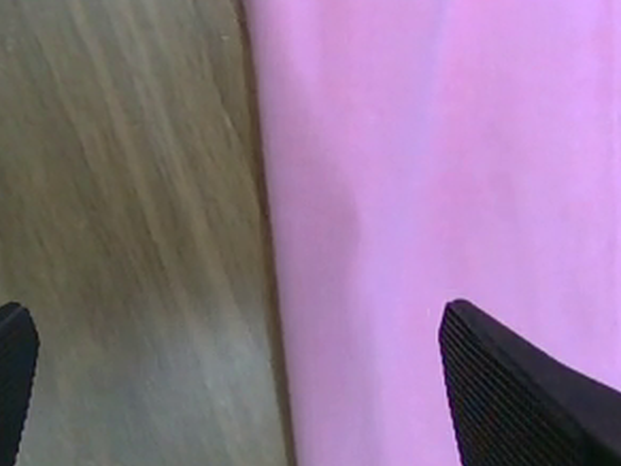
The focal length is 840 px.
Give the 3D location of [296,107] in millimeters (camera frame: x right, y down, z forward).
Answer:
(-3, -29, 194)

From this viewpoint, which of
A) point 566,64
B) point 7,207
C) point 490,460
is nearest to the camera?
point 490,460

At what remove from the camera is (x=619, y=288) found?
0.23m

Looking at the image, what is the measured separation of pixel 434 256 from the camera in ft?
0.69

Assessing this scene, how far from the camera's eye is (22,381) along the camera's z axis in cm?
14.2

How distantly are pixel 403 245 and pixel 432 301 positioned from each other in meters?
0.02

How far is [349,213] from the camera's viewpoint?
0.20m

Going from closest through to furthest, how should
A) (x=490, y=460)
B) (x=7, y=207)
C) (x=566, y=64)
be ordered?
1. (x=490, y=460)
2. (x=7, y=207)
3. (x=566, y=64)

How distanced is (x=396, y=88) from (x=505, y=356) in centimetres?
9.7

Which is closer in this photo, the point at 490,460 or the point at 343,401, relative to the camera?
the point at 490,460

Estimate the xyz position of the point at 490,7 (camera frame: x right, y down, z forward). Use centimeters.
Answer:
(4.3, -5.4, 20.1)

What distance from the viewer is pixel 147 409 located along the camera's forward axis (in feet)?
0.66

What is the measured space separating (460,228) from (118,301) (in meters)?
0.09

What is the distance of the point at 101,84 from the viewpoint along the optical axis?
0.18 m

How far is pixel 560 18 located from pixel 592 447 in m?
0.14

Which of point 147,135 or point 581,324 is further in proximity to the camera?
point 581,324

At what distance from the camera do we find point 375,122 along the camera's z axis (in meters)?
0.20

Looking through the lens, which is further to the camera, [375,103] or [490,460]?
[375,103]

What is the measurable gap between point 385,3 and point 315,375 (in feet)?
0.30

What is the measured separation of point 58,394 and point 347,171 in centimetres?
8.5

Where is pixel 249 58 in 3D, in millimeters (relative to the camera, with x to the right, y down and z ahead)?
(-14, -39, 189)

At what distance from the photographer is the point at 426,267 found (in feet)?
0.69

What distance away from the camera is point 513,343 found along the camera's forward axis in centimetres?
12.3
